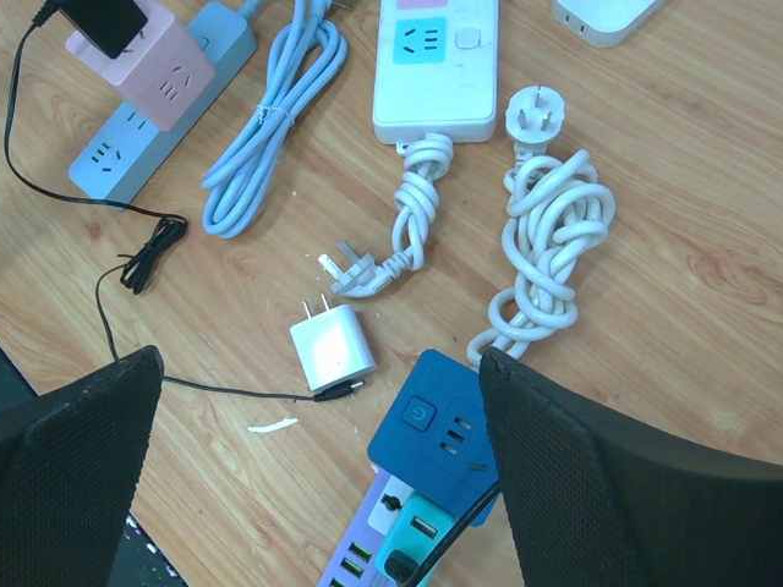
**If the white power strip at (x=437, y=33) and the red cube adapter at (x=159, y=73) are sorted by x with reverse=False, which ends up last, the white power strip at (x=437, y=33) or the red cube adapter at (x=159, y=73)?**
the white power strip

**Does the white power strip at (x=437, y=33) sit sideways between the red cube adapter at (x=159, y=73) and the image's right edge?**
yes

